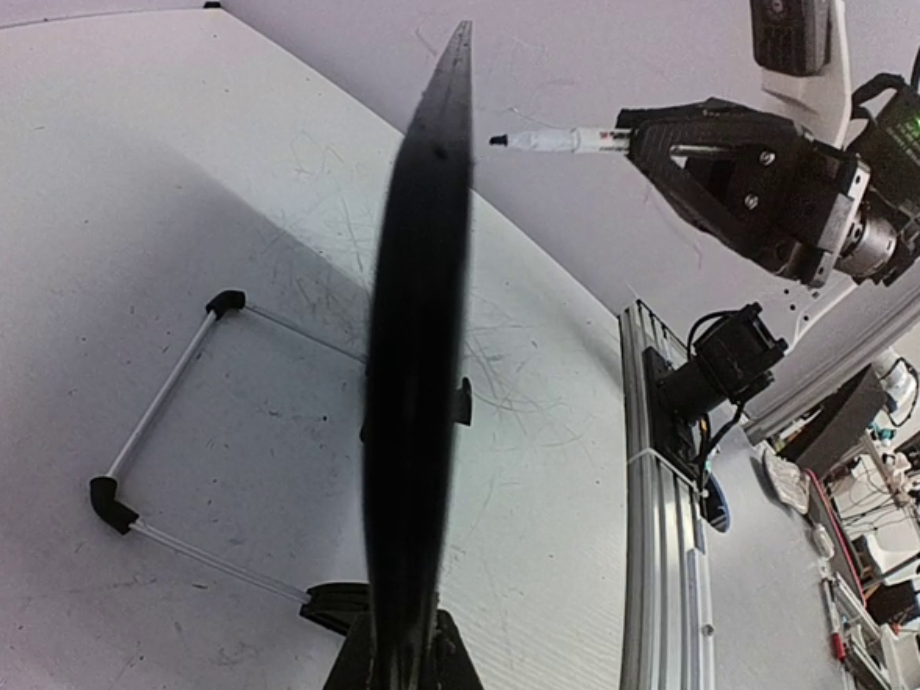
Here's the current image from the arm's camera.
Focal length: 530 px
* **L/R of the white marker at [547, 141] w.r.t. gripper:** right
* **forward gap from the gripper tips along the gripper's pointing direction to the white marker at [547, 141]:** 14 centimeters
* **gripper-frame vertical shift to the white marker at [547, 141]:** 8 centimeters up
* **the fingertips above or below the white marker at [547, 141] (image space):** below
